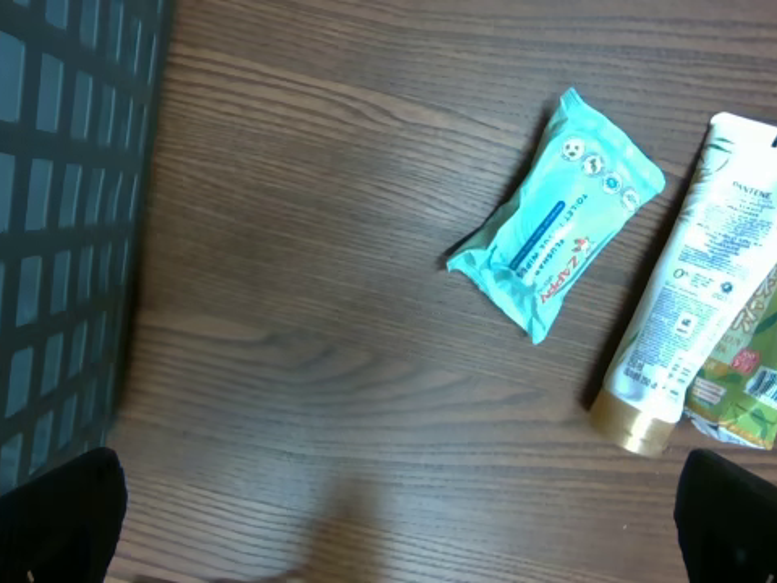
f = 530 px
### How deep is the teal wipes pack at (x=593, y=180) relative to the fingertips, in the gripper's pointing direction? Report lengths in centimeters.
Still 23.2 cm.

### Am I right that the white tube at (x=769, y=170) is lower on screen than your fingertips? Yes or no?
No.

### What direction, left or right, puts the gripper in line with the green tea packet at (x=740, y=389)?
I'm going with right.

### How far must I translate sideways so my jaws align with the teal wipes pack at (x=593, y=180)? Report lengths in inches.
Maybe 4.6 in to the right.

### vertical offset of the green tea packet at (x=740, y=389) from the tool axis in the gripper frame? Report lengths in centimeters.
Move 11.1 cm down.

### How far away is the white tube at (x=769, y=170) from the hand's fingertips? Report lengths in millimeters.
It's 327 mm.

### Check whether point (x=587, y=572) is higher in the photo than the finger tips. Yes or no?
No.

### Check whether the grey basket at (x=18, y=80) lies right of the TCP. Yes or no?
No.

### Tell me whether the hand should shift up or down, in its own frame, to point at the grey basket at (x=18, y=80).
Move the gripper up.

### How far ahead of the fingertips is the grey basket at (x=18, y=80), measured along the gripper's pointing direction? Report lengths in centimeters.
Approx. 11.6 cm.

